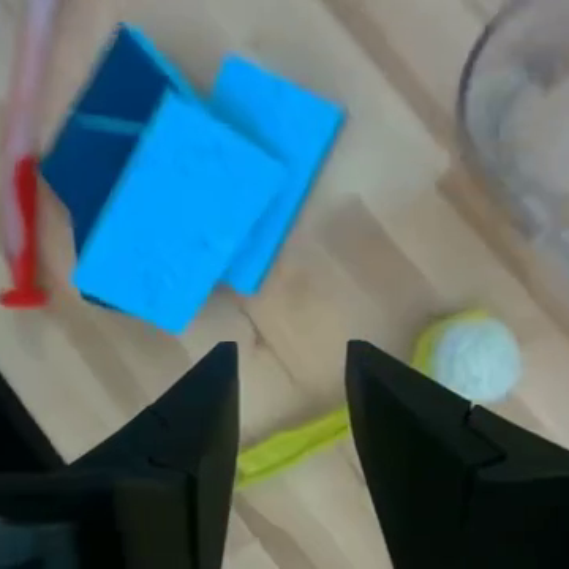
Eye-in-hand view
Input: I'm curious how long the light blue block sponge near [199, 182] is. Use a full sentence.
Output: The overall length of the light blue block sponge near [199, 182] works out to 10.3 cm.
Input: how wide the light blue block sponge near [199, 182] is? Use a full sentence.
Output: Width-wise, the light blue block sponge near [199, 182] comes in at 6.3 cm.
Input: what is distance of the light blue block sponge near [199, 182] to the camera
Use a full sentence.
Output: The distance from the camera to the light blue block sponge near [199, 182] is 23.3 cm.
